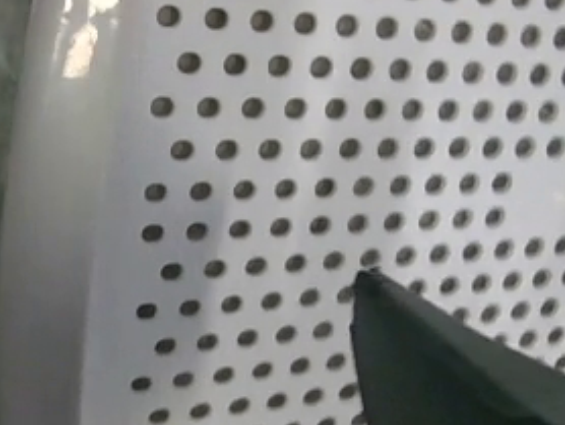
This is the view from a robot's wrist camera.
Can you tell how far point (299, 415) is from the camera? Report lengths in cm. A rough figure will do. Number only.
24

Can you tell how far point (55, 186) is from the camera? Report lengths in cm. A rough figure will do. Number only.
13

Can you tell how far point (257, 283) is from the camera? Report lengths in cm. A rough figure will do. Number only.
21

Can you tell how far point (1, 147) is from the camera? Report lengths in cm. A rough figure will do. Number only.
18

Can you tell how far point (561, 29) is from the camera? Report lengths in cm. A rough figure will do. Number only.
24

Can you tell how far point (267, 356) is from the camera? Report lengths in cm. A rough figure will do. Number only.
23

